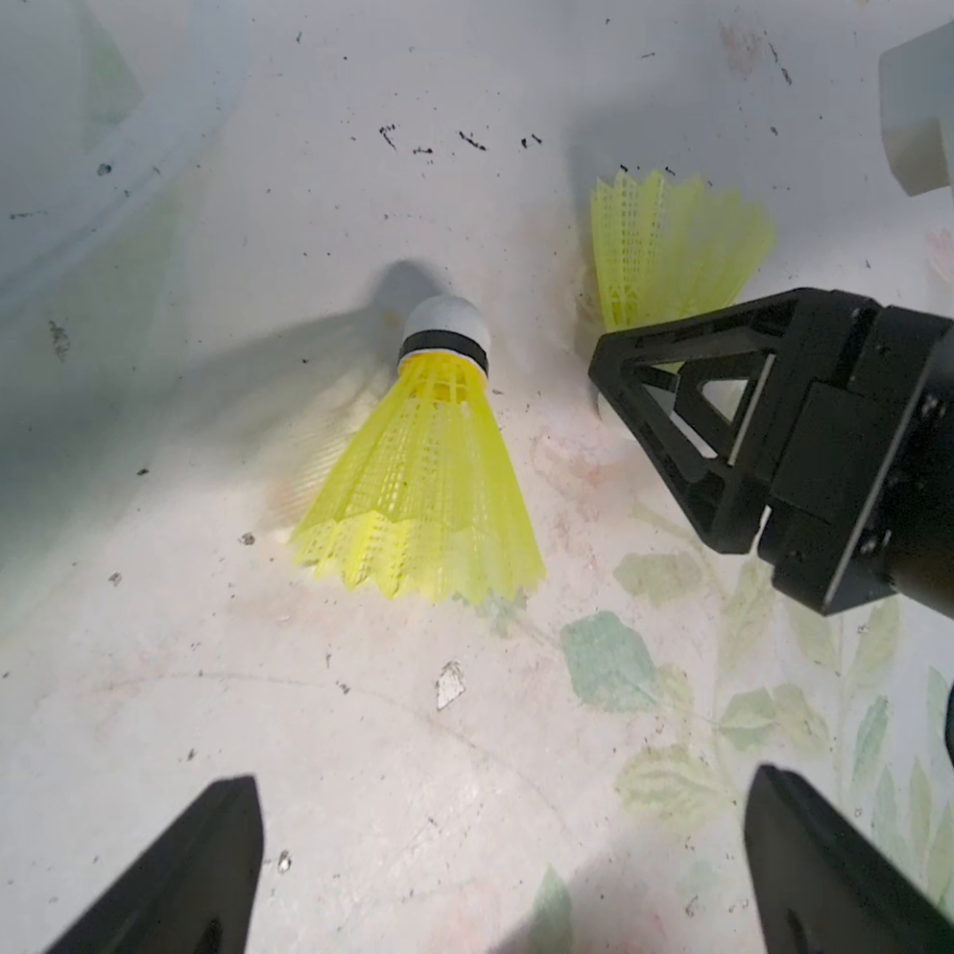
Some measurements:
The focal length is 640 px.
Q1. The shuttlecock at (430, 436): offset from the fingertips, in the hand frame?
A1. 2 centimeters to the left, 1 centimeter up and 8 centimeters forward

